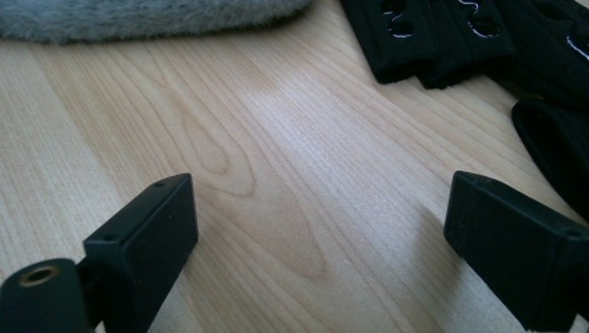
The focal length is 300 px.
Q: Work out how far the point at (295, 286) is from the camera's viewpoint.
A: 0.093 m.
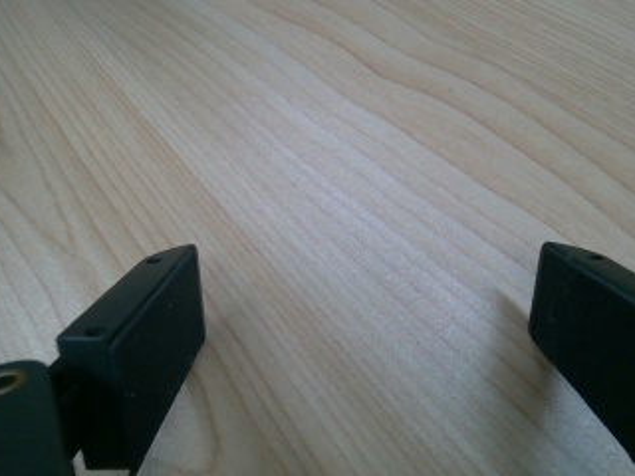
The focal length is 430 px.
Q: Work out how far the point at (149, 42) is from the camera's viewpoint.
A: 0.155 m.
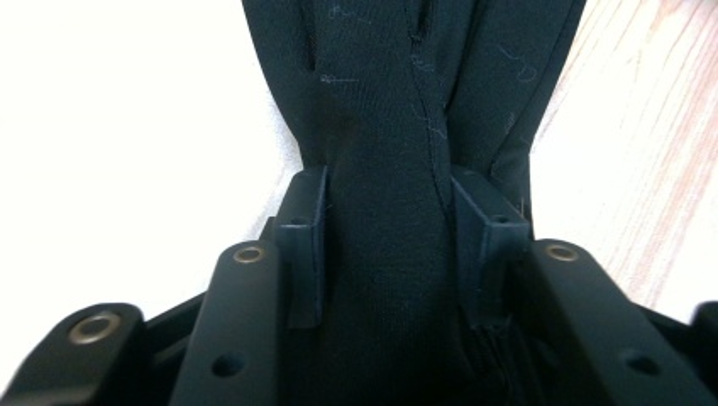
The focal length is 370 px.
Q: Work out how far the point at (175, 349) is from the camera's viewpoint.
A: 0.065 m.
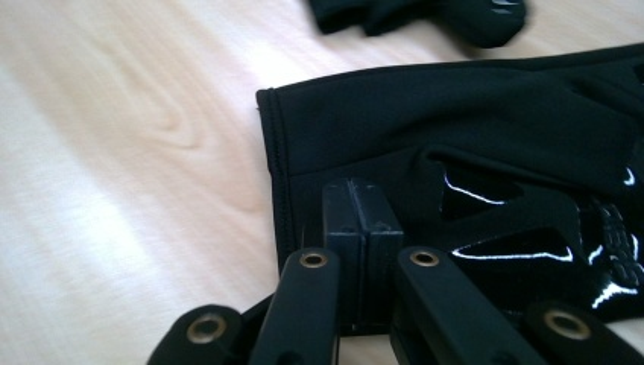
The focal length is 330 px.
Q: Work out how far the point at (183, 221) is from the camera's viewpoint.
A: 0.118 m.
